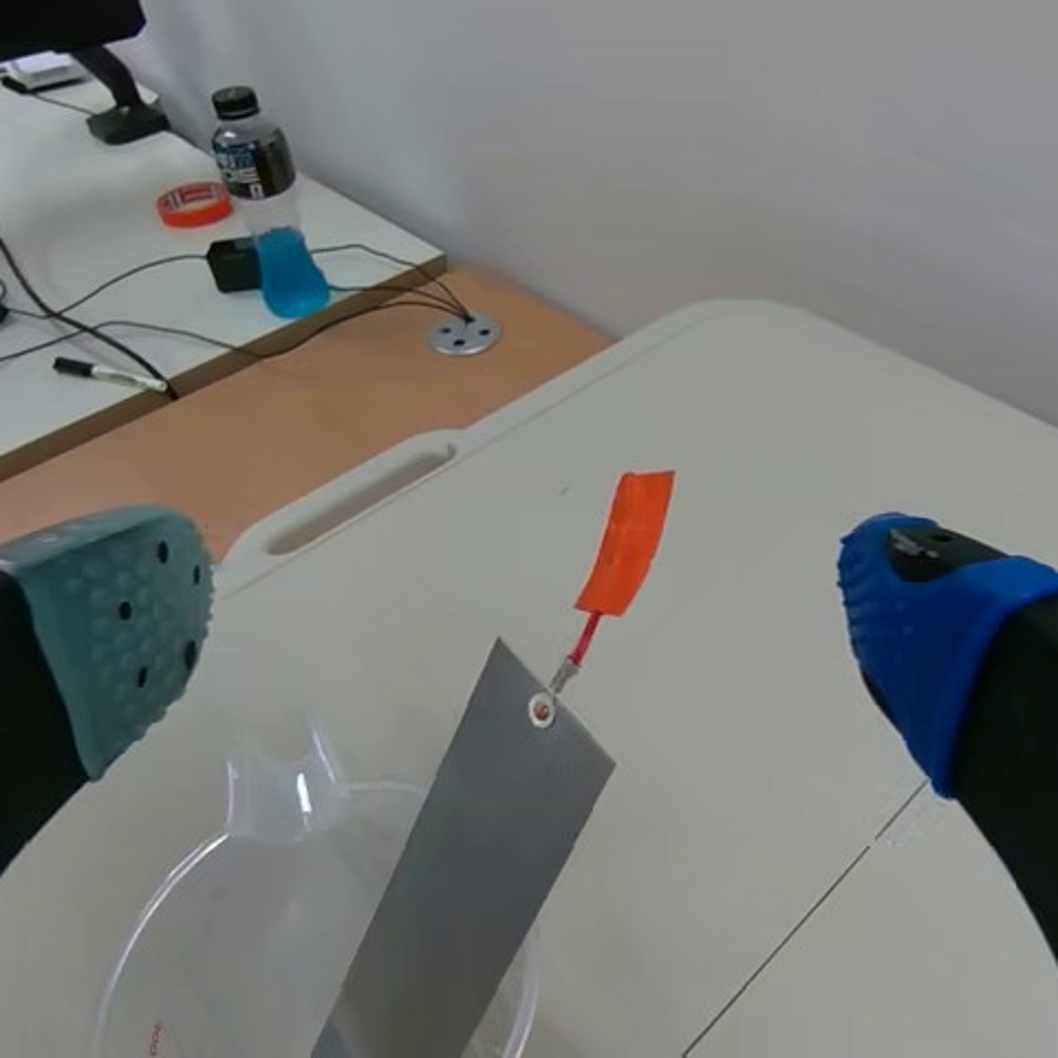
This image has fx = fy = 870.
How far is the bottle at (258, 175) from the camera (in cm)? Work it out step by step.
True size ~ 22.6 cm
Edge pixels: (230, 89), (305, 315)
Size in the image = sqrt((305 - 230)**2 + (315 - 89)**2) = 238 px
Depth = focal length * true size / size in the image = 870 * 22.6 / 238 = 82.6 cm
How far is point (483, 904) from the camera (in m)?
0.191
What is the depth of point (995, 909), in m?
0.271
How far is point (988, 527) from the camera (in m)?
0.386
